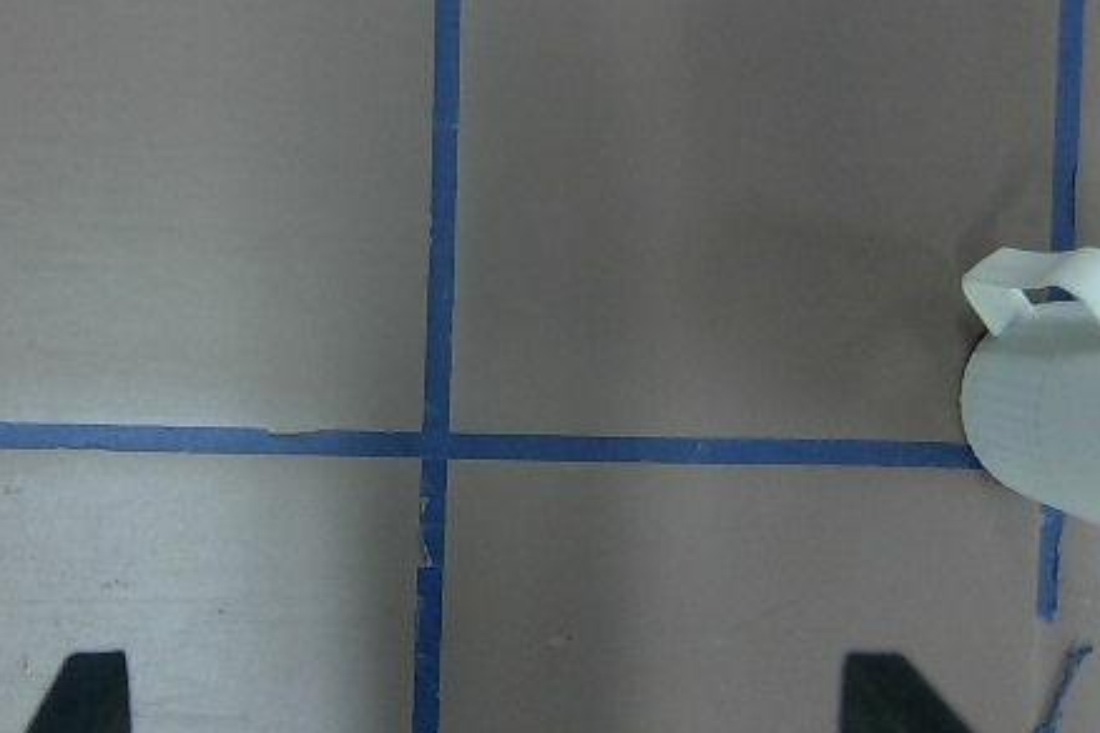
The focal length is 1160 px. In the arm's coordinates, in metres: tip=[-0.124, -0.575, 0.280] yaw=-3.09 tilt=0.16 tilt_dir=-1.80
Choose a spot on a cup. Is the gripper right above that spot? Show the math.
Cup: pixel (1073, 382)
Spot straight below the gripper: (393, 448)
Gap right in the picture ≈ 0.221 m
Gap up in the picture ≈ 0.025 m
Picture right, in the arm's axes = (cos(yaw), sin(yaw)) = (cos(-3.09), sin(-3.09)) = (-0.999, -0.052)
Picture up, in the arm's axes = (-sin(yaw), cos(yaw)) = (0.052, -0.999)
Move = gap right × picture right + gap up × picture up = 0.221 × (-0.999, -0.052) + 0.025 × (0.052, -0.999) = (-0.219, -0.036) m
New position = tip + move = (-0.124, -0.575) + (-0.219, -0.036) = (-0.343, -0.611) m
Length of the move = √((-0.219)² + (-0.036)²) = 0.222 m
Lined up (within 0.02 m)? 0.222 ≥ 0.02, so no
